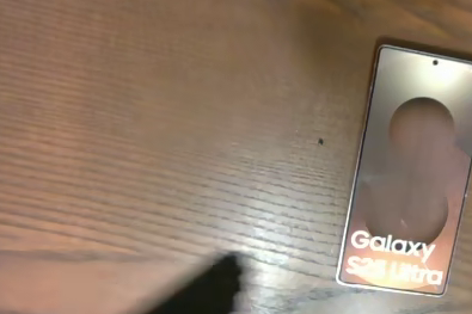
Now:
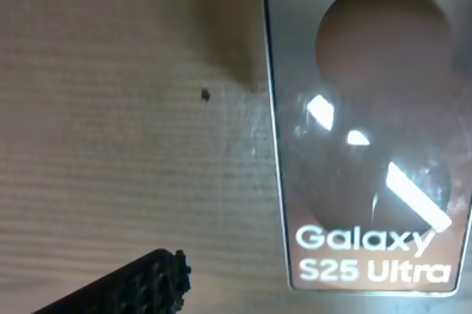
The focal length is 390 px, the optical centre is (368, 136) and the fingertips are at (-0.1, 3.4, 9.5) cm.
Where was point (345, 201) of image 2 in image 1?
[386, 216]
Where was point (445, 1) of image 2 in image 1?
[453, 110]
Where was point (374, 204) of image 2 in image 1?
[403, 221]
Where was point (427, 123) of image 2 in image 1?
[438, 172]
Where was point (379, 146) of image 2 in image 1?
[411, 184]
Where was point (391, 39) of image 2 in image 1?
[426, 126]
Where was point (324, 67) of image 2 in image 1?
[392, 138]
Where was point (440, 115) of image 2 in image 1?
[445, 169]
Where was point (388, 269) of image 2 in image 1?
[404, 270]
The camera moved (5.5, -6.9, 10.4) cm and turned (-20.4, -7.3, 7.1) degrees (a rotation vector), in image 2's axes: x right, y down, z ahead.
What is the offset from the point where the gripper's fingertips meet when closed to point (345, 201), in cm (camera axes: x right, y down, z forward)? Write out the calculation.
Match in image 1: (386, 216)
Lens distortion: small
Without the rotation = (386, 216) rotated by (20.4, 7.3, -7.1) degrees = (438, 70)
Parallax in y = 70 - 201 = -131 px
Pixels from centre = 70 - 136 = -66 px
Depth = (focal length · move down - pixels from centre · move ahead) / parallax = (390 · (-6.9) - (-66) · 10.4) / (-131) = (-2691 - (-686.4)) / (-131) = -2004.6 / (-131) = 15.3 cm
Right of the camera = (x - centre x) · depth / focal length = (345 - 368) · 15.3 / 390 = -0.9 cm
Down from the camera = (y - centre y) · depth / focal length = (201 - 136) · 15.3 / 390 = 2.5 cm
From the fingertips = (right, down, depth) - fingertips = (-0.9, 2.5, 15.3) - (-0.1, 3.4, 9.5) = (-0.8, -0.9, 5.8) cm
If I closed now, would that point be between the fingertips? no
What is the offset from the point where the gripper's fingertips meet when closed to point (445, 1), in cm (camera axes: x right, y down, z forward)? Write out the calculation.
Match in image 1: (453, 110)
Lens distortion: small
Without the rotation = (453, 110) rotated by (20.4, 7.3, -7.1) degrees = (505, -59)
Parallax in x = 505 - 445 = 60 px
Pixels from centre = 505 - 368 = 137 px
Depth = (focal length · move right - pixels from centre · move ahead) / parallax = (390 · 5.5 - 137 · 10.4) / 60 = (2145 - 1424.8) / 60 = 720.2 / 60 = 12.0 cm
Right of the camera = (x - centre x) · depth / focal length = (445 - 368) · 12.0 / 390 = 2.4 cm
Down from the camera = (y - centre y) · depth / focal length = (1 - 136) · 12.0 / 390 = -4.2 cm
From the fingertips = (right, down, depth) - fingertips = (2.4, -4.2, 12.0) - (-0.1, 3.4, 9.5) = (2.5, -7.6, 2.5) cm
If I closed now, would that point be between the fingertips? no
